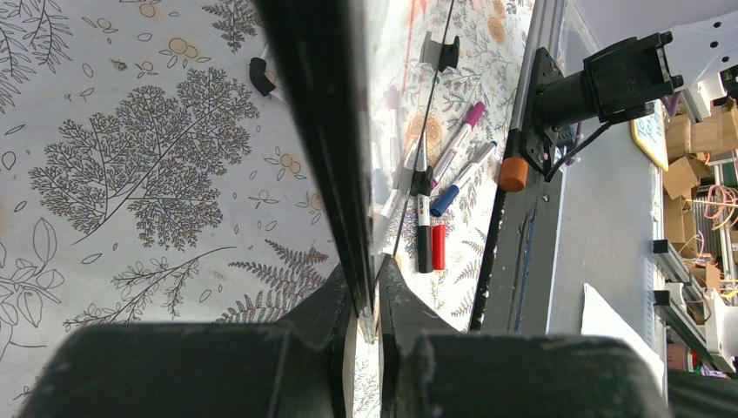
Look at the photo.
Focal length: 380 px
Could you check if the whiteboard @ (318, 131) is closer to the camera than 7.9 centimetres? Yes.
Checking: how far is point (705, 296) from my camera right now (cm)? 85.1
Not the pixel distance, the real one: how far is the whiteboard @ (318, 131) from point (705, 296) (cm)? 113.5
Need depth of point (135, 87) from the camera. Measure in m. 0.211
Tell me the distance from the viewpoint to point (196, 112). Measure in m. 0.230
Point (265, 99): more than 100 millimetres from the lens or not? Yes.
